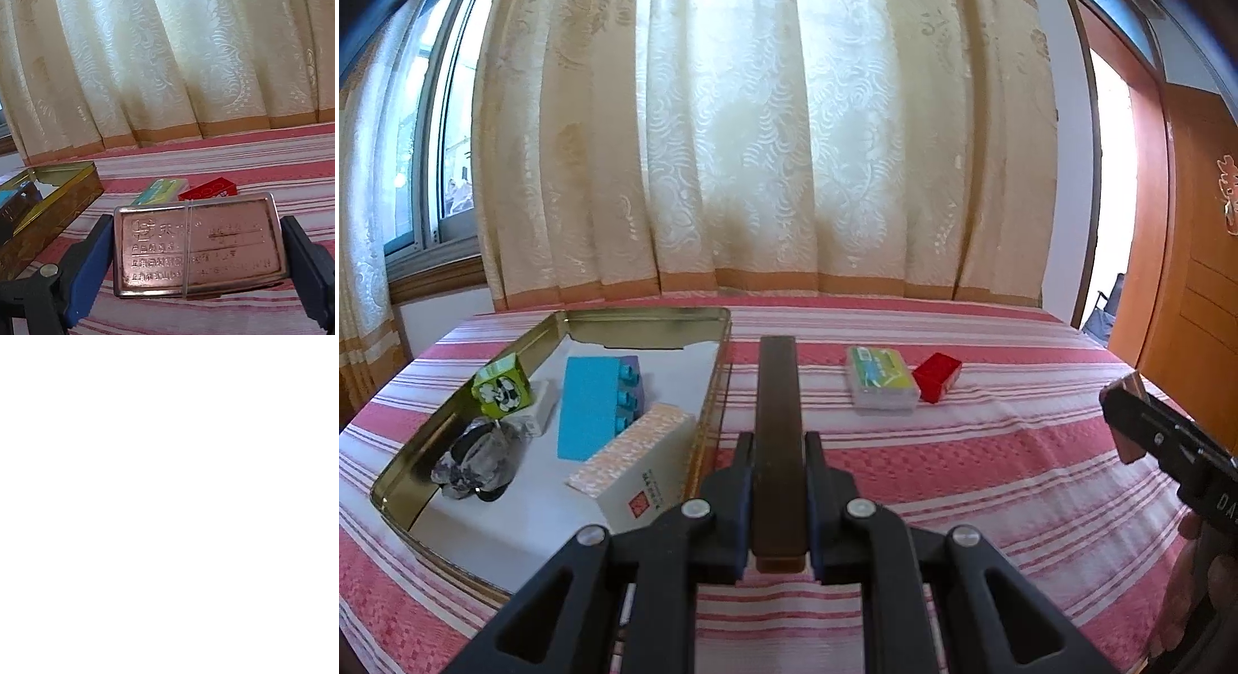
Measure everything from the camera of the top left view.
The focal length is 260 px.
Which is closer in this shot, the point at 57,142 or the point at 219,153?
the point at 219,153

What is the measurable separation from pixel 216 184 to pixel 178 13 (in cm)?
37.7

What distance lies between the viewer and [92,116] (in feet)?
2.034

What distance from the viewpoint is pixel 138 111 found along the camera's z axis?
58.8cm

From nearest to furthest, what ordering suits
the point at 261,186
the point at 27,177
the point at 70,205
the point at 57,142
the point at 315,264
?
the point at 315,264 < the point at 261,186 < the point at 70,205 < the point at 27,177 < the point at 57,142

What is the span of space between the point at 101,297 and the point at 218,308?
0.102 metres

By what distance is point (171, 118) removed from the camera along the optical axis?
56.2 cm

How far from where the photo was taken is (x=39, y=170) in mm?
492

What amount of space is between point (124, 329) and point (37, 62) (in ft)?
2.169

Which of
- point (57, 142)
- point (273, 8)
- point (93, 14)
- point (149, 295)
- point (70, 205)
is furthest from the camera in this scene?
point (57, 142)

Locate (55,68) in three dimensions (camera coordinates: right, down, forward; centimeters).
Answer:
(-29.1, -24.3, 57.5)

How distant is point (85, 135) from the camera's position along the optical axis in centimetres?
64.4

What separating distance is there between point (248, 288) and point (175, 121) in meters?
0.498

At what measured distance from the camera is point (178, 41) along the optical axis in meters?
0.495

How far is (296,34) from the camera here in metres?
0.405

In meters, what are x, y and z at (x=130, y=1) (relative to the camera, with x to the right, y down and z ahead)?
(-0.086, -0.343, 0.451)

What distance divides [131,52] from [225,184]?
38.0 cm

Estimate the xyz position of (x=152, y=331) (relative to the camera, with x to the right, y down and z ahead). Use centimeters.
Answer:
(-1.4, 12.0, 16.0)

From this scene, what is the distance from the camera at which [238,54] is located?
45.8cm

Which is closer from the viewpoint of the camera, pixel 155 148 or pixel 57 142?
pixel 155 148

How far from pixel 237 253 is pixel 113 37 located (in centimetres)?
59.1

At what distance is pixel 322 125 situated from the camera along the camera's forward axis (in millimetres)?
453
